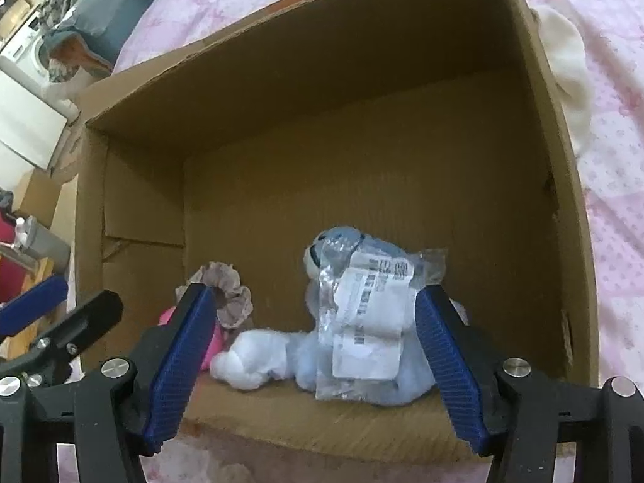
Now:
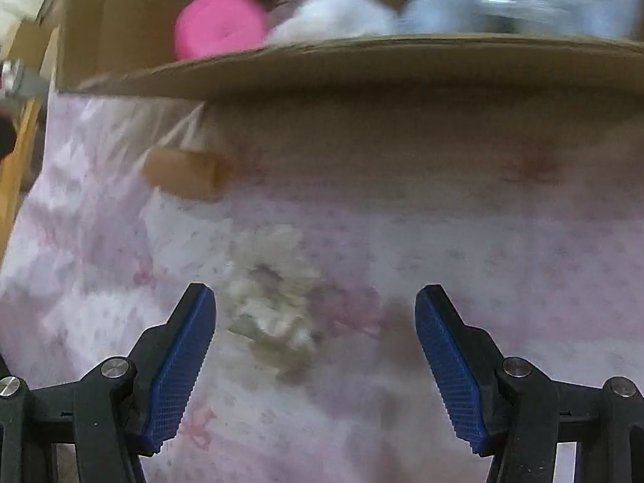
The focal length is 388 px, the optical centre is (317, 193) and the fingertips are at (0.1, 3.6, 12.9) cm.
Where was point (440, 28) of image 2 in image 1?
[307, 378]
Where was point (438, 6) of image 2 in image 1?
[309, 356]
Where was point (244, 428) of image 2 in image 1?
out of view
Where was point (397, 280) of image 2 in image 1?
out of view
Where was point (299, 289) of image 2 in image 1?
out of view
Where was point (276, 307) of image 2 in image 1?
out of view
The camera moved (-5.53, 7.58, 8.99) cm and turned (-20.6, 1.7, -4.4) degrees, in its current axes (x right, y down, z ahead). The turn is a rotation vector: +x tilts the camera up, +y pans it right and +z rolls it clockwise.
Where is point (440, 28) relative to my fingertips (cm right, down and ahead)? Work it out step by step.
In image 1: (307, 378)
Lens distortion: too large to triangulate
Depth by eye ≈ 11.7 cm
Right of the camera ≈ 4.1 cm
Down from the camera ≈ -5.5 cm
Offset = (right, down, depth) − fingertips = (4.1, -5.5, 11.7) − (0.1, 3.6, 12.9) = (4.0, -9.1, -1.2) cm
If I closed now, would that point be between the fingertips? no
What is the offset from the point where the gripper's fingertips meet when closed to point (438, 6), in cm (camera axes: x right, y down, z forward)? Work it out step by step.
In image 1: (309, 356)
Lens distortion: too large to triangulate
Depth by eye ≈ 11.7 cm
Right of the camera ≈ 4.1 cm
Down from the camera ≈ -6.4 cm
Offset = (right, down, depth) − fingertips = (4.1, -6.4, 11.7) − (0.1, 3.6, 12.9) = (4.0, -10.0, -1.2) cm
If I closed now, would that point be between the fingertips? no
